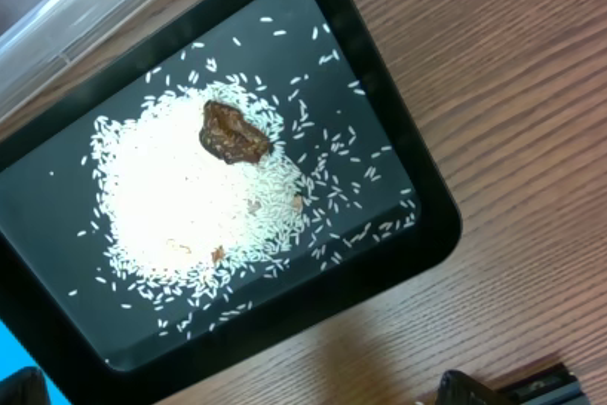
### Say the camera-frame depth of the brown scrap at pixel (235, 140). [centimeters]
28.5 centimeters

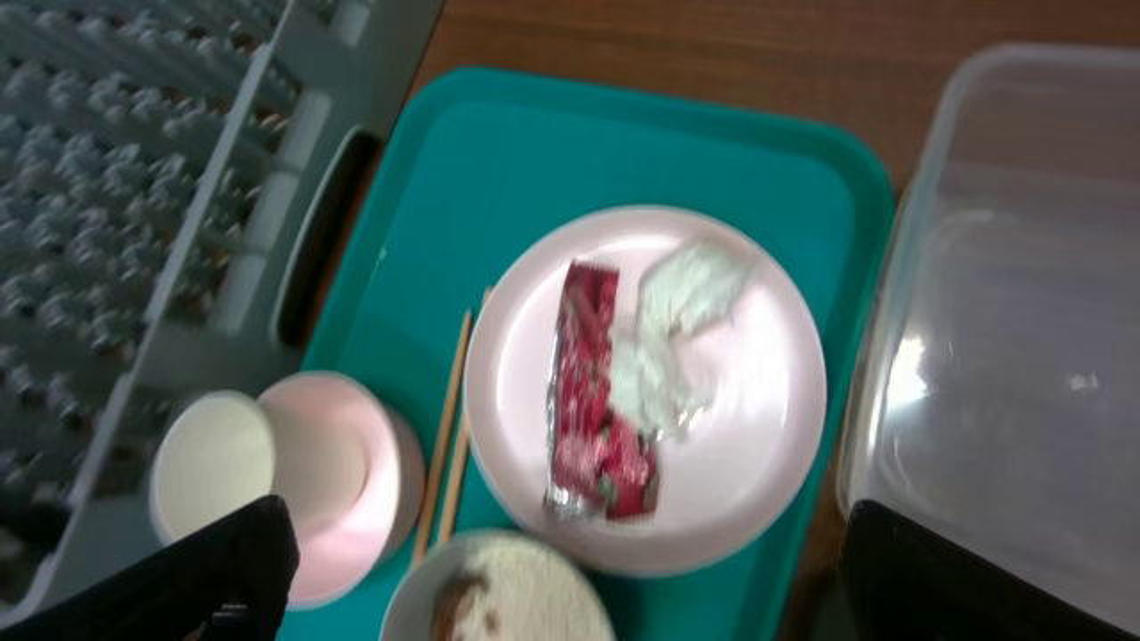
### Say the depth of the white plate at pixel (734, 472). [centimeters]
28.7 centimeters

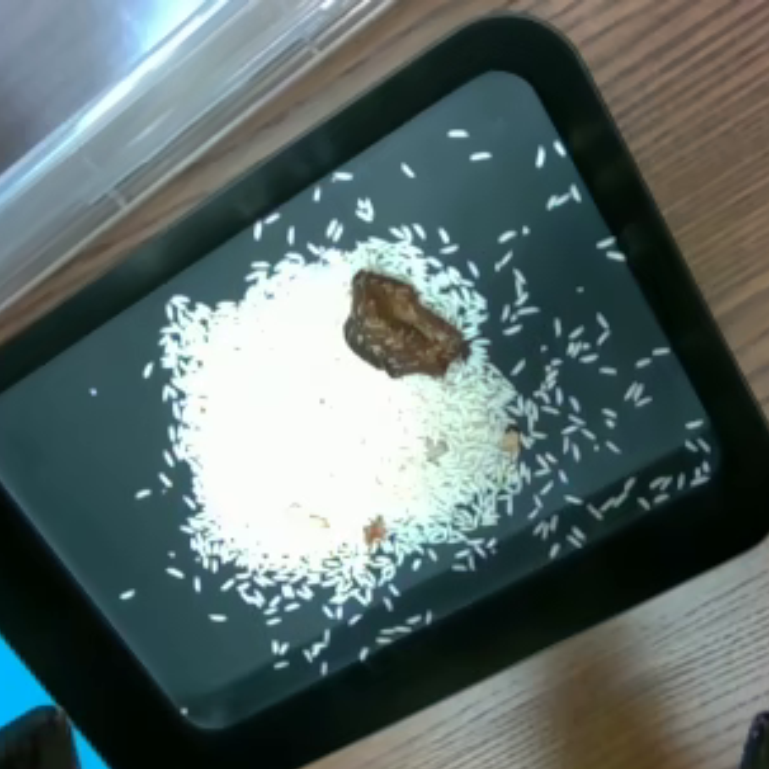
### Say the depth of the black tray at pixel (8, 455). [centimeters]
32.2 centimeters

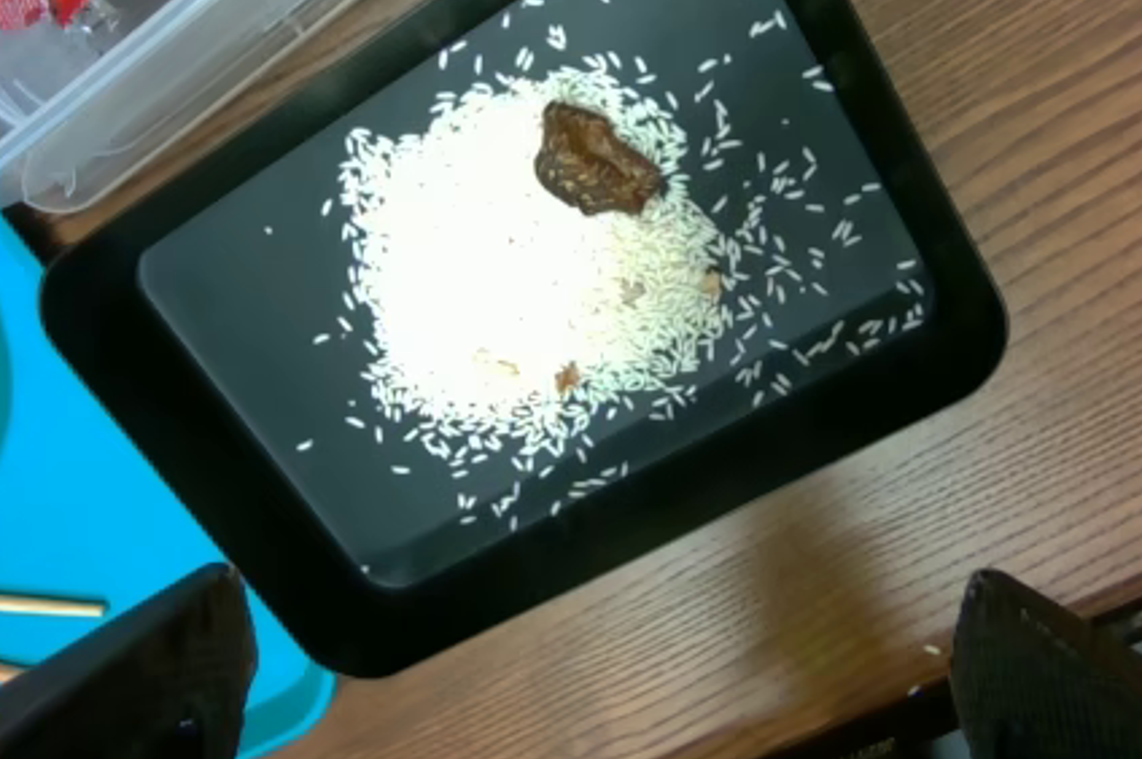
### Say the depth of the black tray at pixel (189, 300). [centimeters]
32.2 centimeters

